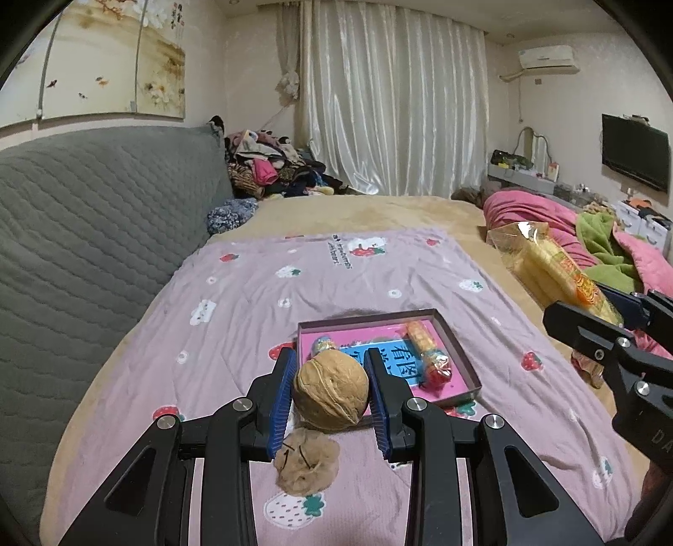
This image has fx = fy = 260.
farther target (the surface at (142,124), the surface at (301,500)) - the surface at (142,124)
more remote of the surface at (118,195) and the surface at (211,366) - the surface at (118,195)
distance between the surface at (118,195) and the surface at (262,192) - 1174 millimeters
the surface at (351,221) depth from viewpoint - 1157 millimeters
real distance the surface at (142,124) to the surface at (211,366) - 1245 millimeters
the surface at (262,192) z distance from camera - 1647 millimeters
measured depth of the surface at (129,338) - 503 millimeters
